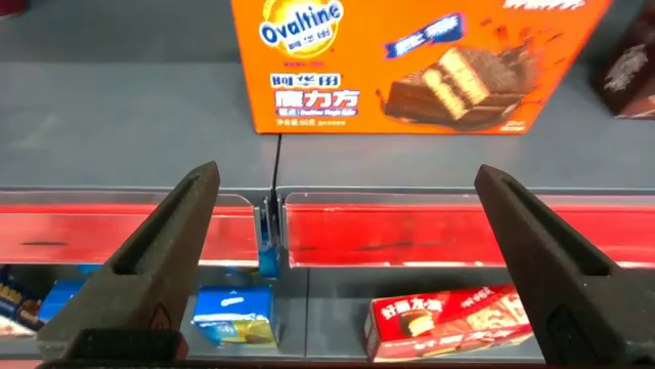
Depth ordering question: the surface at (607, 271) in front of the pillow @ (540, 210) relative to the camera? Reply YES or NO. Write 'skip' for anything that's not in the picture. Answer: skip
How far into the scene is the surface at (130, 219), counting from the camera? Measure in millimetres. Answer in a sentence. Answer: Relative to the camera, the surface at (130, 219) sits at a depth of 194 millimeters.
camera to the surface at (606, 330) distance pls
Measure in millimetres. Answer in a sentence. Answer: The image puts the surface at (606, 330) at a depth of 65 millimeters.
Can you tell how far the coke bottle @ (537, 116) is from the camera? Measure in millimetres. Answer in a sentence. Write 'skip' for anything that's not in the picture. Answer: skip
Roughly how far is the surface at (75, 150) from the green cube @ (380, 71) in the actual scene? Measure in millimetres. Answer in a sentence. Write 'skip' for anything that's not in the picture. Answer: skip
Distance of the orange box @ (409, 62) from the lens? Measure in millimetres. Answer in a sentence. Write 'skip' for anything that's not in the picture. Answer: The distance between the lens and the orange box @ (409, 62) is 192 millimeters.
